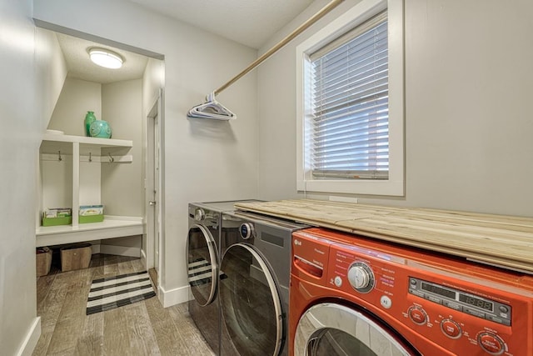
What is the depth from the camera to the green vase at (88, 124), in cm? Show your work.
Edge pixels: (93, 111), (85, 135)
True size across the line of sight ~ 36.5 cm
Size in pixels = sqrt((93 - 85)**2 + (135 - 111)**2) = 25 px
Focal length ~ 240 px
Depth = focal length * true size / size in pixels = 240 * 36.5 / 25 = 350.4 cm
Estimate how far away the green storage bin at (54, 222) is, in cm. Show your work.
Edge pixels: (41, 222), (71, 220)
True size across the line of sight ~ 38.4 cm
Size in pixels = sqrt((71 - 41)**2 + (222 - 220)**2) = 30 px
Depth = focal length * true size / size in pixels = 240 * 38.4 / 30 = 307.2 cm
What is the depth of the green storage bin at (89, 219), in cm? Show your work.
Edge pixels: (78, 219), (103, 218)
True size across the line of sight ~ 34.4 cm
Size in pixels = sqrt((103 - 78)**2 + (219 - 218)**2) = 25 px
Depth = focal length * true size / size in pixels = 240 * 34.4 / 25 = 330.2 cm
